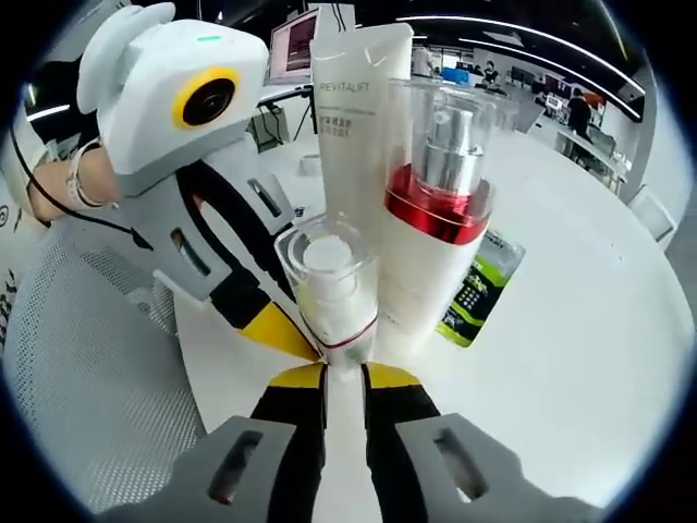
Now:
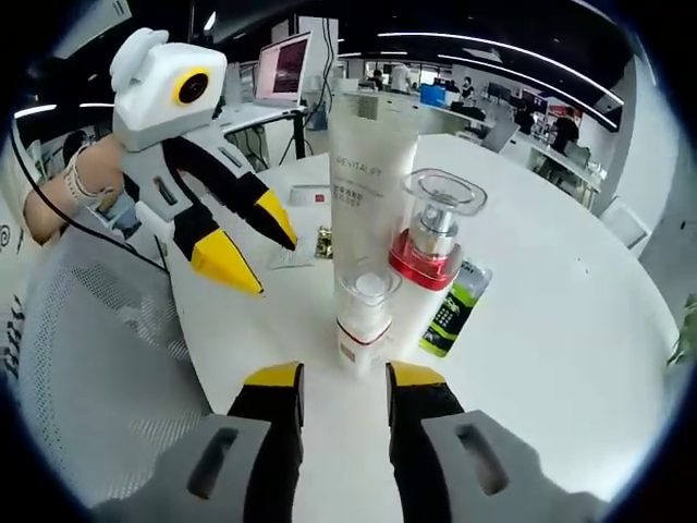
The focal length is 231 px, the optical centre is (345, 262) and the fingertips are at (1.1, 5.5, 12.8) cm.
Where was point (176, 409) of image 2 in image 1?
[166, 387]
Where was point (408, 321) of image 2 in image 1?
[421, 292]
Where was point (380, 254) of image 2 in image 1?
[375, 196]
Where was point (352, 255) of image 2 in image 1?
[345, 204]
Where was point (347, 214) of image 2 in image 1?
[336, 148]
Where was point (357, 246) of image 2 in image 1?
[349, 188]
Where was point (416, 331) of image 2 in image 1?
[436, 307]
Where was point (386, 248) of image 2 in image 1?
[382, 188]
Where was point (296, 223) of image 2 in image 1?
[305, 194]
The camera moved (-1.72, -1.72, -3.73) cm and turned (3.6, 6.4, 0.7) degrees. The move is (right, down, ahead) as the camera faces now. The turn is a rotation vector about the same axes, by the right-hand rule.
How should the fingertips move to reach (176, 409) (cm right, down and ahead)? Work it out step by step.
Match in image 1: (166, 387)
Lens distortion: too large to triangulate
Depth ~ 14.1 cm
Right of the camera ~ -16.0 cm
Down from the camera ~ 14.0 cm
From the fingertips = (right, down, depth) - fingertips = (-16.0, 14.0, 14.1) - (1.1, 5.5, 12.8) = (-17.1, 8.5, 1.3) cm
Would the fingertips close on that exact spot? no
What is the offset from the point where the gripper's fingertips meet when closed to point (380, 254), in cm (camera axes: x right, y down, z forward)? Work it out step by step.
Match in image 1: (375, 196)
Lens distortion: small
With the camera's turn undone = (375, 196) rotated by (-3.6, -6.4, -0.7) degrees = (348, 212)
Parallax in y = 212 - 254 = -42 px
Pixels from centre = 212 - 262 = -50 px
Depth = (focal length * move down - pixels from centre * move ahead) / parallax = (231 * (-1.72) - (-50) * (-3.73)) / (-42) = (-397.32 - 186.5) / (-42) = -583.82 / (-42) = 13.9 cm
Right of the camera = (x - centre x) * depth / focal length = (380 - 345) * 13.9 / 231 = 2.1 cm
Down from the camera = (y - centre y) * depth / focal length = (254 - 262) * 13.9 / 231 = -0.5 cm
From the fingertips = (right, down, depth) - fingertips = (2.1, -0.5, 13.9) - (1.1, 5.5, 12.8) = (1.0, -6.0, 1.1) cm
Would the fingertips close on that exact spot? no
